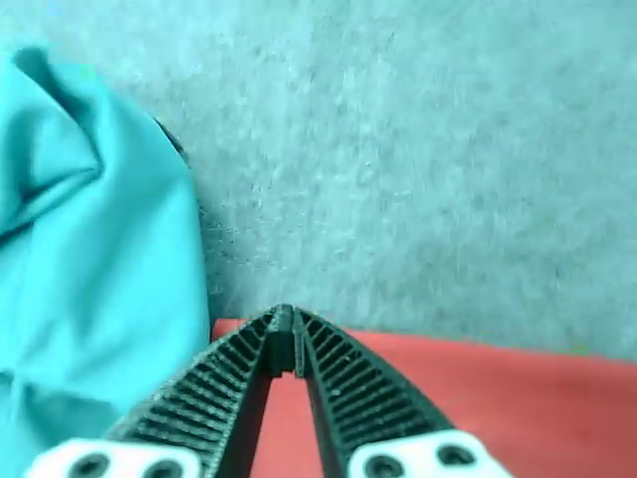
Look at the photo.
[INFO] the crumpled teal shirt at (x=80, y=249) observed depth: 17 centimetres
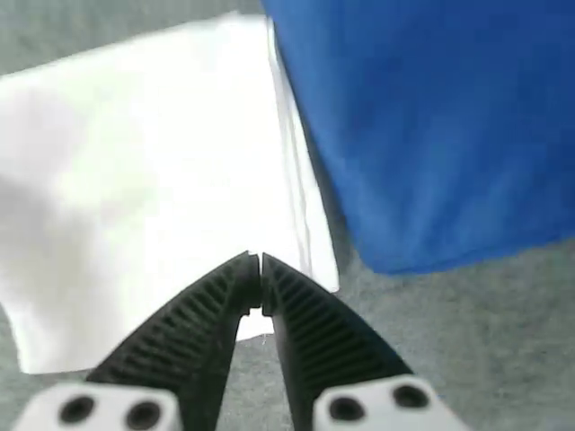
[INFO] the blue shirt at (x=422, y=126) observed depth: 16 centimetres
